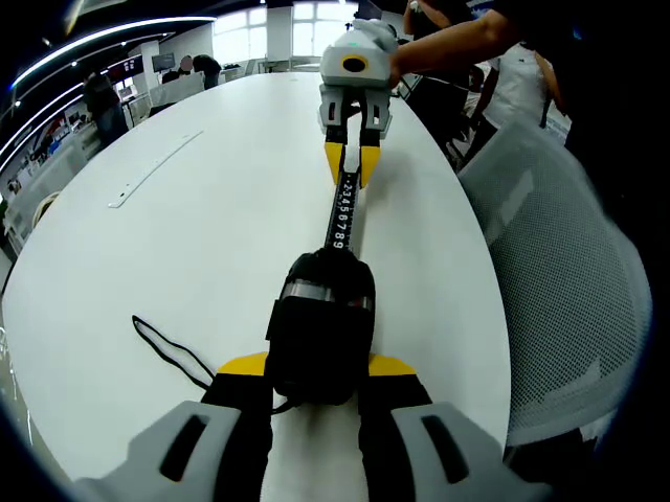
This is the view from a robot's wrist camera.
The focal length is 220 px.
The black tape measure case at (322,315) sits 88mm from the camera.
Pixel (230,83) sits 1051mm from the camera.
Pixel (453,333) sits 168mm from the camera.
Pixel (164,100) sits 1201mm from the camera.
